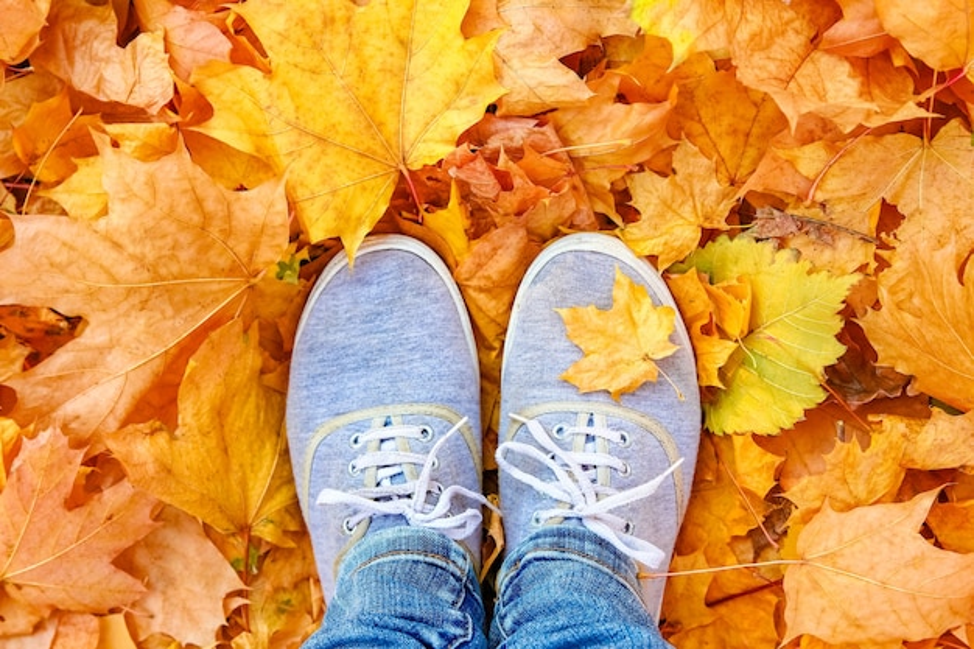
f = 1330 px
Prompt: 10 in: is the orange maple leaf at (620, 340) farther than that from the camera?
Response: yep

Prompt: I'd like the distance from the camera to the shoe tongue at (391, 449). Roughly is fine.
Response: 67 cm

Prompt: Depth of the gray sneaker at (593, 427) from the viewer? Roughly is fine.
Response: 66 cm

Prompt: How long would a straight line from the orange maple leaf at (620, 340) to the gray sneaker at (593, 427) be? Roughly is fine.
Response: 5 cm

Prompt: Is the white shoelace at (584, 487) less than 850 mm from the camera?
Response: yep

